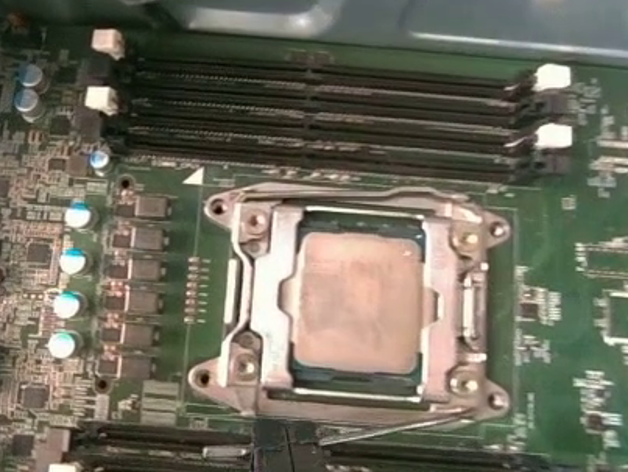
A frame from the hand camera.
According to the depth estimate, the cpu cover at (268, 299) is 19.7 centimeters from the camera.
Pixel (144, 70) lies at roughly 20.6 centimeters from the camera.
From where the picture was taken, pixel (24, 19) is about 19.4 centimeters away.
